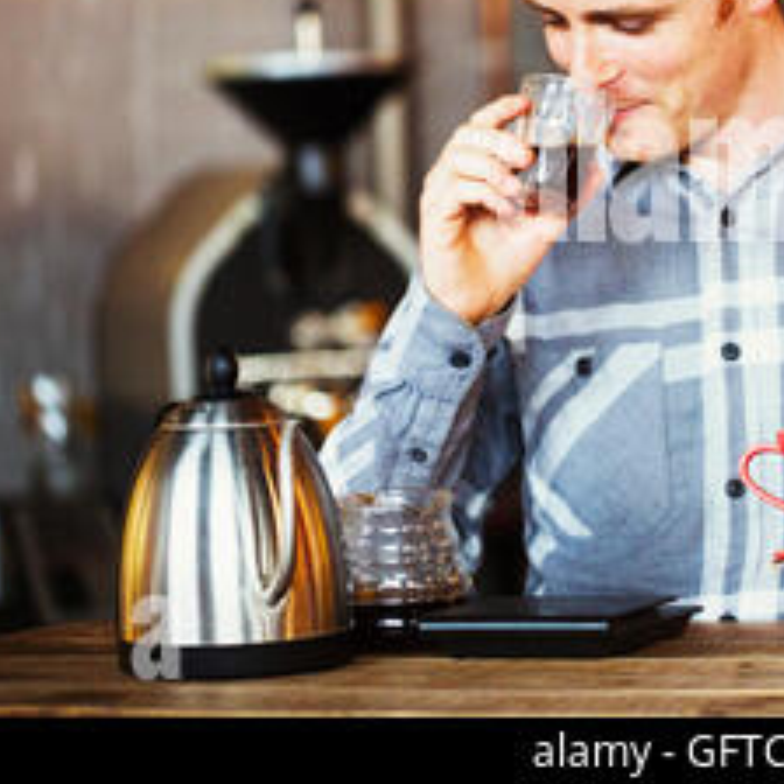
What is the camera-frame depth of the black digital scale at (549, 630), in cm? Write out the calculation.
Edge pixels: (356, 626), (686, 626)
Actual span across the view ~ 25.7 cm
Span in pixels = 686 - 356 = 330 px
Focal length ~ 2200 px
Distance from the camera = focal length * actual span / span in pixels = 2200 * 25.7 / 330 = 171.3 cm
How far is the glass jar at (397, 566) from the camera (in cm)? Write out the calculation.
Edge pixels: (402, 490), (402, 640)
Actual span across the view ~ 12.7 cm
Span in pixels = 640 - 490 = 150 px
Distance from the camera = focal length * actual span / span in pixels = 2200 * 12.7 / 150 = 186.3 cm
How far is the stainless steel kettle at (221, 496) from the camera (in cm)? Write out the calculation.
Edge pixels: (229, 355), (229, 678)
Actual span across the view ~ 25.1 cm
Span in pixels = 678 - 355 = 323 px
Distance from the camera = focal length * actual span / span in pixels = 2200 * 25.1 / 323 = 171.0 cm
